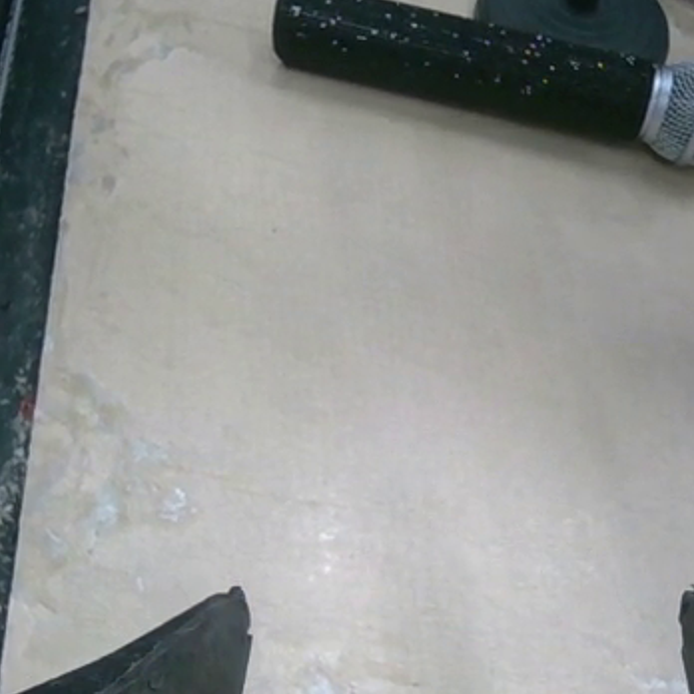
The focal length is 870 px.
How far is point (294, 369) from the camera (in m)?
0.355
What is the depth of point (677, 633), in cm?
33.2
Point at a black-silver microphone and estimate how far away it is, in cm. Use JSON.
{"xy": [365, 40], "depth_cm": 40.8}
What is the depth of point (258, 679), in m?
0.297
